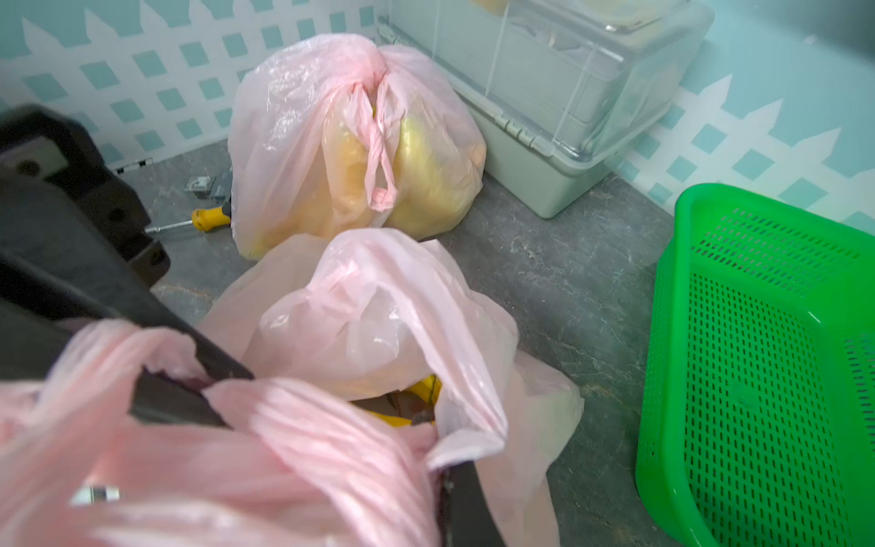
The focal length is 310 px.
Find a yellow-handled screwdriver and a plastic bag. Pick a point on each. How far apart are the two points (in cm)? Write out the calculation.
Yellow-handled screwdriver: pixel (208, 219), depth: about 39.9 cm
Plastic bag: pixel (357, 147), depth: about 25.6 cm
Difference across the image: about 23.2 cm
Depth difference = 39.9 - 25.6 = 14.3 cm
Straight-line distance = sqrt(difference across the image^2 + depth difference^2) = sqrt(23.2^2 + 14.3^2) = 27.3 cm
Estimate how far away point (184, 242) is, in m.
0.395
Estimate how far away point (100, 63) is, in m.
0.416
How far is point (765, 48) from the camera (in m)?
0.360
